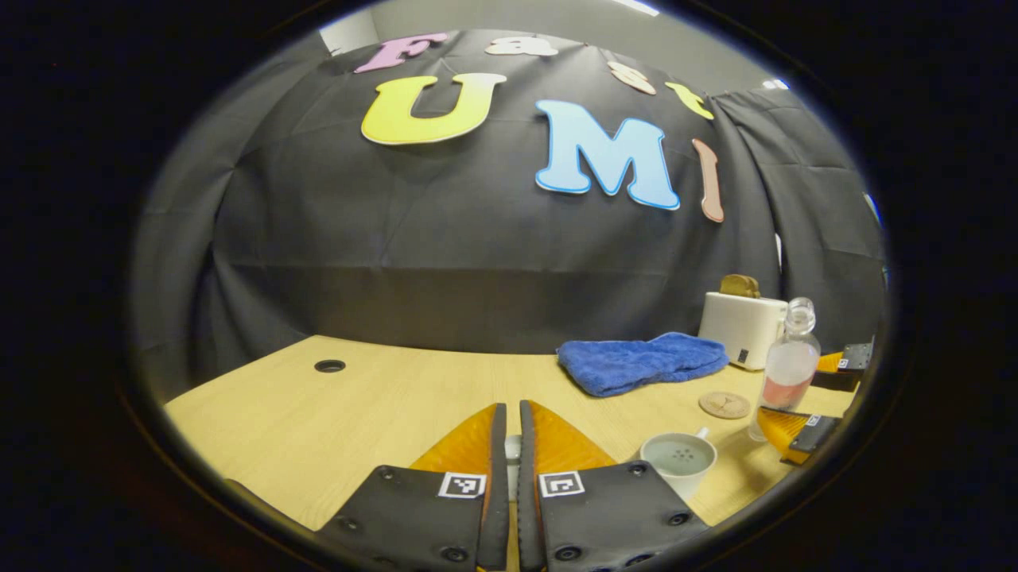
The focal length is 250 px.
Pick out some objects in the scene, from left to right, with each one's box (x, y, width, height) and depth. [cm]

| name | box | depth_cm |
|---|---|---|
| blue letter | [535, 100, 144, 110] | 48.1 |
| blue towel | [557, 332, 172, 64] | 36.5 |

